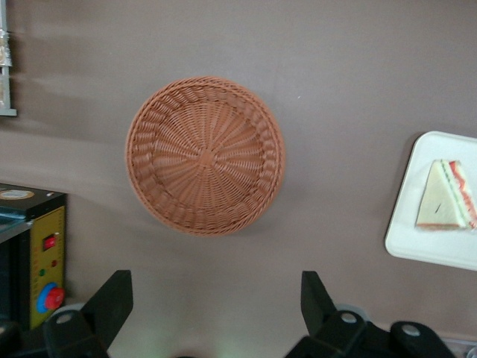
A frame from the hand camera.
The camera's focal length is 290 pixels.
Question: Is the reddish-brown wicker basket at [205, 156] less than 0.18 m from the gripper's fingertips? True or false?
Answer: False.

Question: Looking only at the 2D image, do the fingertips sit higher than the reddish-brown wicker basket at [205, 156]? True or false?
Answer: False.

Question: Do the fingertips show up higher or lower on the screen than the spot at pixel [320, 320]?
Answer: Higher.

